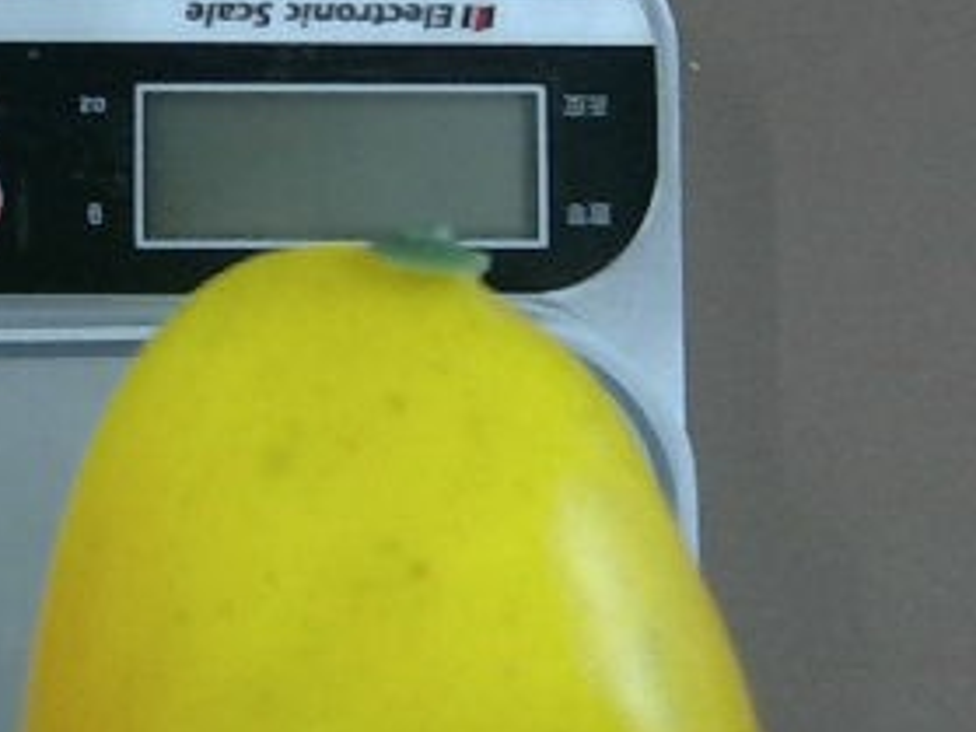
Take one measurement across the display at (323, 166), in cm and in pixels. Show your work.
Real span ~ 5.3 cm
Edges: (138, 166), (543, 166)
Apparent span = 543 - 138 = 405 px
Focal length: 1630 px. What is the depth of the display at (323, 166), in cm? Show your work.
Distance = focal length * real span / apparent span = 1630 * 5.3 / 405 = 21.3 cm
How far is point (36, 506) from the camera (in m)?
0.197
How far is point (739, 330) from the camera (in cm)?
23.4
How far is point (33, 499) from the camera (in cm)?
19.7
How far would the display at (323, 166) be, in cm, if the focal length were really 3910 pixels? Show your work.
Distance = focal length * real span / apparent span = 3910 * 5.3 / 405 = 51.2 cm
